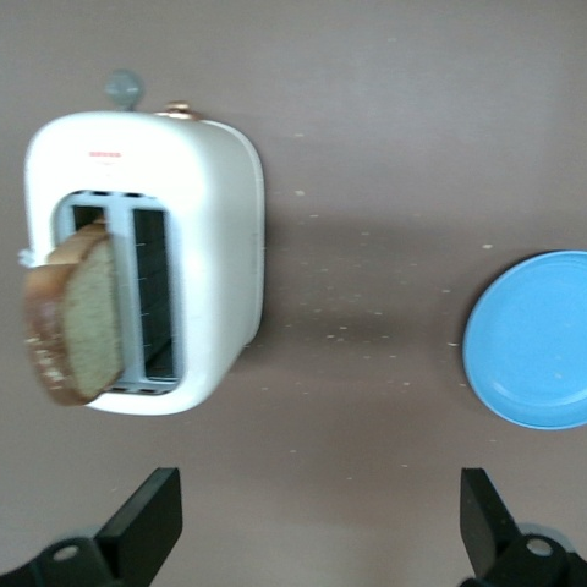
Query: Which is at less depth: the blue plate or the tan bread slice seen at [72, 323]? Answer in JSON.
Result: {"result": "tan bread slice"}
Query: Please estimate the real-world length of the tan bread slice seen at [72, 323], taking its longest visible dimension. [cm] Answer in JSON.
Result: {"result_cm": 10.2}
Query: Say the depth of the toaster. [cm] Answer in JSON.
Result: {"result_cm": 31.1}
